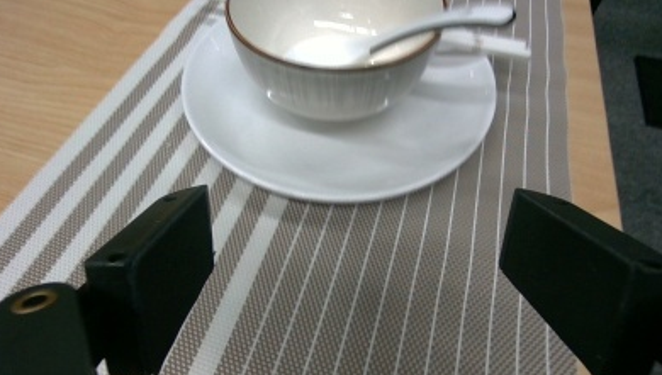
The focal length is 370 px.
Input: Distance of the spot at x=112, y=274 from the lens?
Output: about 6cm
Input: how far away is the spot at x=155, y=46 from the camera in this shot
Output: about 28cm
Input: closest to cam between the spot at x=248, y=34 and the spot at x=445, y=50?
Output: the spot at x=248, y=34
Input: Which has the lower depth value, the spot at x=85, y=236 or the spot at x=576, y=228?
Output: the spot at x=576, y=228
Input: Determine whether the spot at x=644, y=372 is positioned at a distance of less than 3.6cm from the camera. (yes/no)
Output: no
